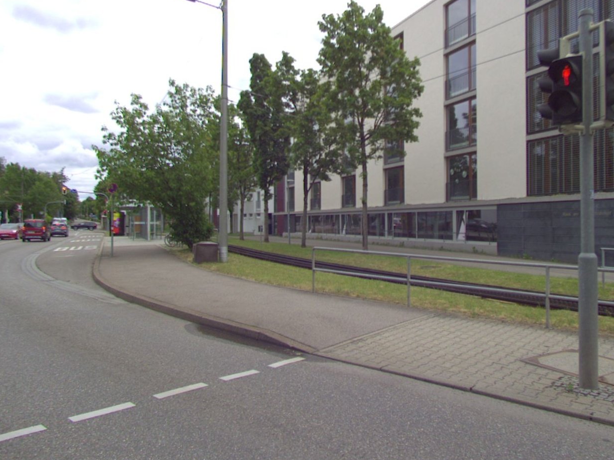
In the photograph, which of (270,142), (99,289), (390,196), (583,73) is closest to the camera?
(583,73)

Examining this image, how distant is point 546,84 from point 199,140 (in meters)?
16.8

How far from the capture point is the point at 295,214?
44.0 metres

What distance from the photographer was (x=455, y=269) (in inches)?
620

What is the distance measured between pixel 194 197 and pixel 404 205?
1293cm

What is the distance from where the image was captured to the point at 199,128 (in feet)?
65.0

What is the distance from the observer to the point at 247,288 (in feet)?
36.0

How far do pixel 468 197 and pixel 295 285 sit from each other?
1642 centimetres

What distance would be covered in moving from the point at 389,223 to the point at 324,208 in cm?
1209

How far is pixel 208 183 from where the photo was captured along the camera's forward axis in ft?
65.0

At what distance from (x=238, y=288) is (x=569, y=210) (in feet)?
42.6

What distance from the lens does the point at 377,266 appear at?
17.9 m

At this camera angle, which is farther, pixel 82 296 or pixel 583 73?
pixel 82 296

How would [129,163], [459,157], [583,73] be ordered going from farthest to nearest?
[459,157] → [129,163] → [583,73]

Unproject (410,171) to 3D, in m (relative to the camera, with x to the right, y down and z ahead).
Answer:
(6.21, -3.40, 29.47)

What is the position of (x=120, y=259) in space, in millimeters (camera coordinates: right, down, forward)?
(-7335, 1133, 19855)

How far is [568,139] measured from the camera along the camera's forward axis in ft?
63.3

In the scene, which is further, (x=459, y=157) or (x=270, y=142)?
(x=270, y=142)

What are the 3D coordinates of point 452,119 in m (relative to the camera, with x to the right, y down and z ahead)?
(8.48, -6.26, 28.68)

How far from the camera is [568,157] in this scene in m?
19.4

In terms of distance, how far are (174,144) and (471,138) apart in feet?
55.5

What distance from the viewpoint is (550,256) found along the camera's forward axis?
1846 cm

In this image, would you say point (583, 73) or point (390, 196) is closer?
point (583, 73)
